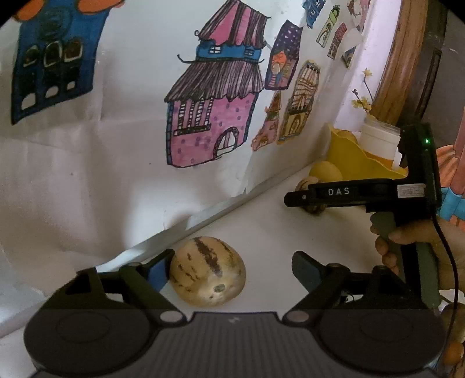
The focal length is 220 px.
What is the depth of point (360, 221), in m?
0.32
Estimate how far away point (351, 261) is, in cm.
22.7
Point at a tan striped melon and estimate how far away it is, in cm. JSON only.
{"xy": [207, 272], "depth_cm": 11.8}
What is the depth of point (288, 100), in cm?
19.2
